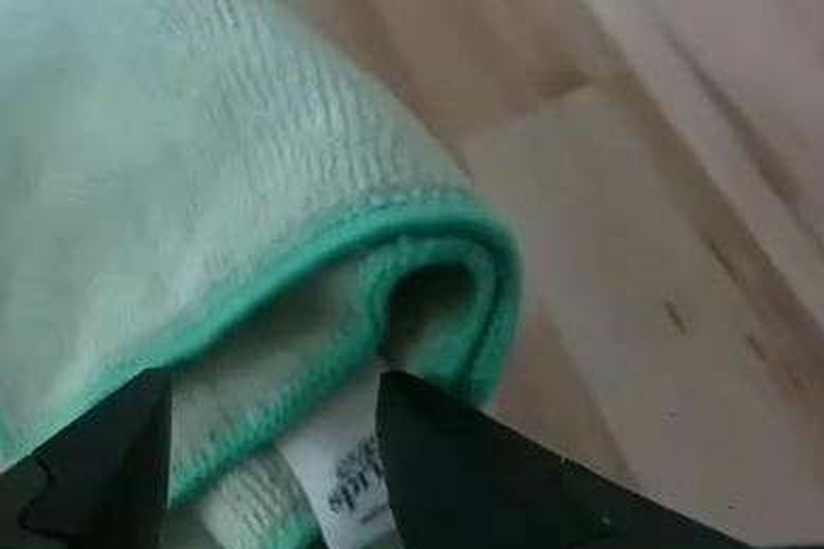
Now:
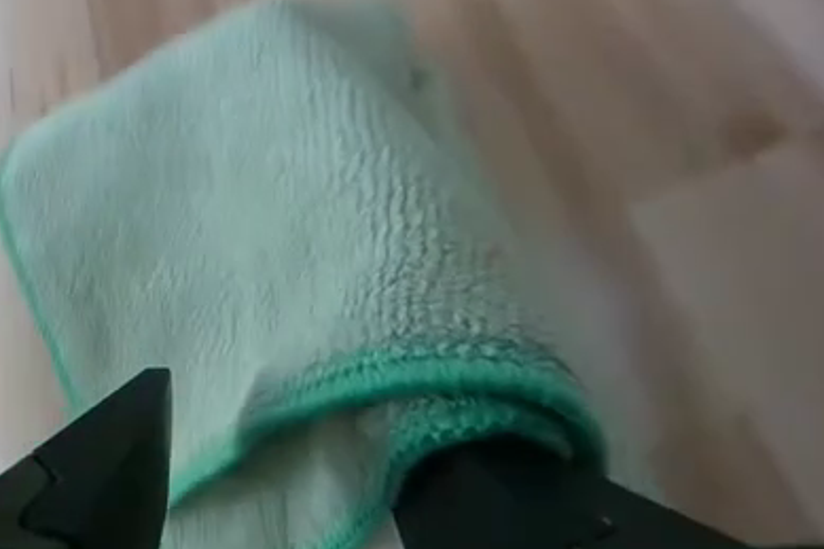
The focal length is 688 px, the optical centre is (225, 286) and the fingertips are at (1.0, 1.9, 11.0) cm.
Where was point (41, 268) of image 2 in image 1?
out of view
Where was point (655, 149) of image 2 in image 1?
[484, 90]
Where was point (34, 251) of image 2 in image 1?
out of view
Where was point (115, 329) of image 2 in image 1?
[6, 250]
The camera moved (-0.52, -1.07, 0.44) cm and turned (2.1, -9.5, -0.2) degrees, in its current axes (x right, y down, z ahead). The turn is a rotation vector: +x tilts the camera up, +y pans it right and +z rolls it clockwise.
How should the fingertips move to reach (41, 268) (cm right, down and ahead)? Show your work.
In image 1: out of view, so can't triangulate
Depth ~ 16.9 cm
Right of the camera = (x - centre x) * depth / focal length = (41 - 225) * 16.9 / 688 = -4.5 cm
Down from the camera = (y - centre y) * depth / focal length = (268 - 286) * 16.9 / 688 = -0.4 cm
Offset = (right, down, depth) - fingertips = (-4.5, -0.4, 16.9) - (1.0, 1.9, 11.0) = (-5.5, -2.3, 5.9) cm
Between the fingers? no
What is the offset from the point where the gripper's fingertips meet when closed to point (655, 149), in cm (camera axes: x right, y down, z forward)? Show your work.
In image 1: (484, 90)
Lens distortion: small
Corrected for the turn = (484, 90) rotated by (-2.1, 9.5, 0.2) degrees = (621, 103)
Parallax in y = 103 - 149 = -46 px
Pixels from centre = 103 - 286 = -183 px
Depth = (focal length * move down - pixels from centre * move ahead) / parallax = (688 * (-1.07) - (-183) * 0.44) / (-46) = (-736.16 - (-80.52)) / (-46) = -655.64 / (-46) = 14.3 cm
Right of the camera = (x - centre x) * depth / focal length = (655 - 225) * 14.3 / 688 = 8.9 cm
Down from the camera = (y - centre y) * depth / focal length = (149 - 286) * 14.3 / 688 = -2.8 cm
Offset = (right, down, depth) - fingertips = (8.9, -2.8, 14.3) - (1.0, 1.9, 11.0) = (7.9, -4.7, 3.3) cm
Between the fingers? no
